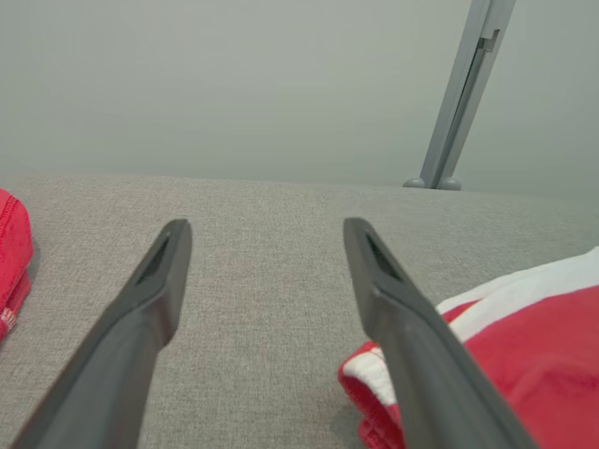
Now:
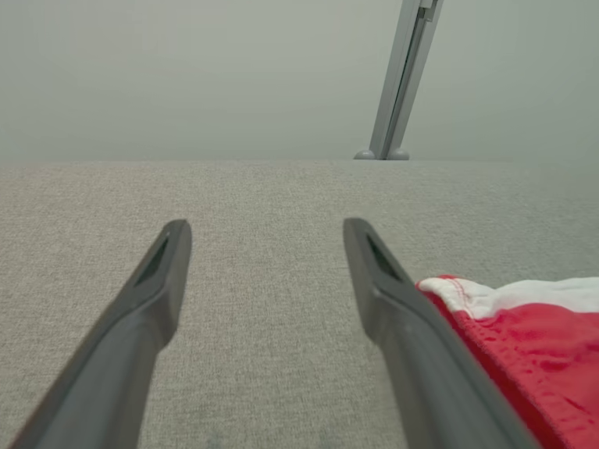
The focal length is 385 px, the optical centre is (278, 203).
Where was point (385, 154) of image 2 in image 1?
[436, 183]
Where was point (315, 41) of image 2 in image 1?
[372, 68]
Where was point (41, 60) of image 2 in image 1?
[109, 77]
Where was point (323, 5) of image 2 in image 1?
[383, 33]
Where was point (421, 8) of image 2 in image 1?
[481, 39]
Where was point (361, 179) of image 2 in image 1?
[425, 209]
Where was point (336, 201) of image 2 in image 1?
[402, 229]
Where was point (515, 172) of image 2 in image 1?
[584, 209]
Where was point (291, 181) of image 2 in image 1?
[354, 206]
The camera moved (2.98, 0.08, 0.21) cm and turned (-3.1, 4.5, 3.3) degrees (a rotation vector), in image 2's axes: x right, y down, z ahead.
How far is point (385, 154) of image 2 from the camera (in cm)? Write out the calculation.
Same point in image 1: (436, 183)
Lens distortion: small
Corrected for the turn = (436, 183) rotated by (3.1, -4.5, -3.3) degrees = (400, 155)
Disparity in x = 400 − 385 = 15 px
Pixels from centre = 400 − 278 = 122 px
Depth = (focal length × move right − pixels from centre × move ahead) ÷ disparity = (385 × 2.98 − 122 × 0.21) ÷ 15 = (1147.3 − 25.62) ÷ 15 = 1121.68 ÷ 15 = 74.8 cm
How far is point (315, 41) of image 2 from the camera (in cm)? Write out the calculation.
Same point in image 1: (372, 68)
Lens distortion: small
Corrected for the turn = (372, 68) rotated by (3.1, -4.5, -3.3) degrees = (334, 42)
Disparity in x = 334 − 315 = 19 px
Pixels from centre = 334 − 278 = 56 px
Depth = (focal length × move right − pixels from centre × move ahead) ÷ disparity = (385 × 2.98 − 56 × 0.21) ÷ 19 = (1147.3 − 11.76) ÷ 19 = 1135.54 ÷ 19 = 59.8 cm
